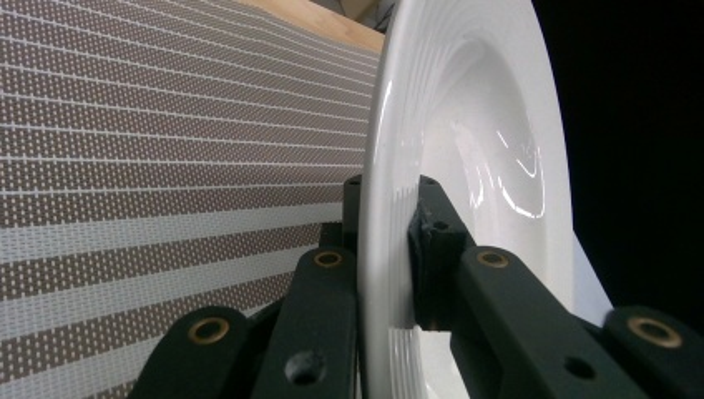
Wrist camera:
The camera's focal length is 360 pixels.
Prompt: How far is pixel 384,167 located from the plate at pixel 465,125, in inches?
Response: Best guess: 4.6 inches.

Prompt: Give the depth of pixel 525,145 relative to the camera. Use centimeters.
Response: The depth is 18.7 centimeters.

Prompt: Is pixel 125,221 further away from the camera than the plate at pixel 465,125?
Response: No

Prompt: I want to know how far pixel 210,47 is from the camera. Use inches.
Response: It's 8.0 inches away.

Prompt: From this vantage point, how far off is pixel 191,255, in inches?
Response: Roughly 5.9 inches.

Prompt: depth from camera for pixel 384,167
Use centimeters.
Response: Somewhere near 7.2 centimeters.

